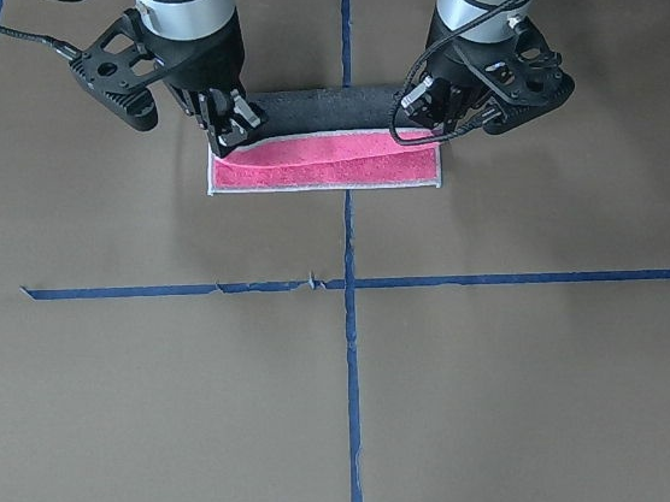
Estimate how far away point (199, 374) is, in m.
0.789
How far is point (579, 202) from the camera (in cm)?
88.3
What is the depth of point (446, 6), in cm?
67.6
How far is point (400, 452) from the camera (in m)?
0.773
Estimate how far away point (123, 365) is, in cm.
79.1
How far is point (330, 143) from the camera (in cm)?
87.3
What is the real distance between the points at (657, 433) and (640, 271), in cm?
16.1
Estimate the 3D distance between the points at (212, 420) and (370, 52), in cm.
43.1
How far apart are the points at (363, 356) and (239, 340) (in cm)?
12.2
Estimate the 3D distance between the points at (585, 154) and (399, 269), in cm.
24.2
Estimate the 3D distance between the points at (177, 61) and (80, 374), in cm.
33.4
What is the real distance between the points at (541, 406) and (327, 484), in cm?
21.2
